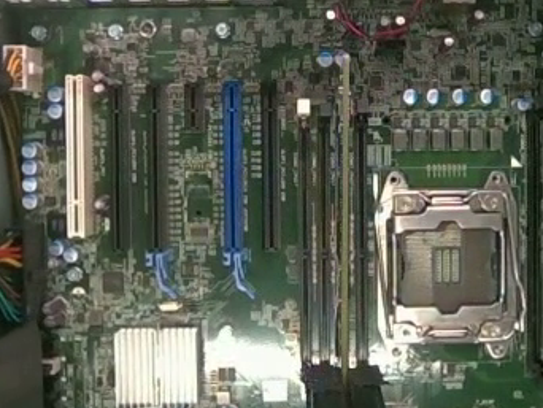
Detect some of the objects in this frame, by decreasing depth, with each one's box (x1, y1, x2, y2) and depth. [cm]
black RAM slot: [352, 114, 372, 362], 33.9 cm
black RAM slot: [297, 119, 314, 365], 33.9 cm
black RAM slot: [260, 83, 281, 249], 33.9 cm
black RAM slot: [184, 81, 206, 132], 33.8 cm
black RAM slot: [144, 84, 168, 251], 33.8 cm
black RAM slot: [108, 86, 133, 252], 33.7 cm
blue expansion slot: [222, 81, 256, 298], 33.7 cm
black RAM slot: [316, 116, 333, 362], 33.7 cm
white expansion slot: [65, 75, 95, 238], 32.7 cm

